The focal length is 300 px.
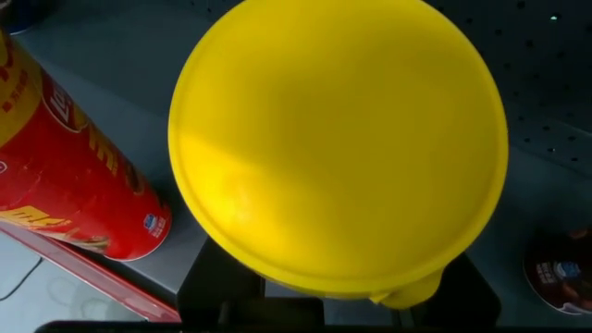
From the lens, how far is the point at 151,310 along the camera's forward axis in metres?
0.244

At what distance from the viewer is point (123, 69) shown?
0.350 meters

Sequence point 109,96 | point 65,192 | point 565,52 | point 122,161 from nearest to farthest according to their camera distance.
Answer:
point 65,192 < point 122,161 < point 565,52 < point 109,96

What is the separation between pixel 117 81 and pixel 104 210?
219 millimetres

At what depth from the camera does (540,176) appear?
0.323 m

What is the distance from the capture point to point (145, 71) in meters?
0.350

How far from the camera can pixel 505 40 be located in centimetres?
25.5

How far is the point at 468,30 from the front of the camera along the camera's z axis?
26.1 centimetres

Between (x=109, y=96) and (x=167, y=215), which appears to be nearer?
(x=167, y=215)

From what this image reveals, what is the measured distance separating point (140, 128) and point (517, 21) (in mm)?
354

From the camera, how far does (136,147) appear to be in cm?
30.4

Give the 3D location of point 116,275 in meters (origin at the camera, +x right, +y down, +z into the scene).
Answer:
(-0.146, 0.088, 0.252)

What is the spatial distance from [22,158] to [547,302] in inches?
14.64

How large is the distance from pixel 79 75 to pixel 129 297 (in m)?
0.256

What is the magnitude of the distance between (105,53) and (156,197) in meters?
0.225

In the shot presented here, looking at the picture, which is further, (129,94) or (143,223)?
(129,94)

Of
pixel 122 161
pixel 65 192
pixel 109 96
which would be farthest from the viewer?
pixel 109 96

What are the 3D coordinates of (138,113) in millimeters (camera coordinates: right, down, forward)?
(-164, -59, 323)

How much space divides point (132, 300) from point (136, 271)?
2.2cm

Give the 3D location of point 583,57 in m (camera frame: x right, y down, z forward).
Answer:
(0.232, -0.089, 0.241)

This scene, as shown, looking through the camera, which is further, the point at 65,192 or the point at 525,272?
the point at 525,272

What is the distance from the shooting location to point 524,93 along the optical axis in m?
0.285

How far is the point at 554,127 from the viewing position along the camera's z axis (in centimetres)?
29.8
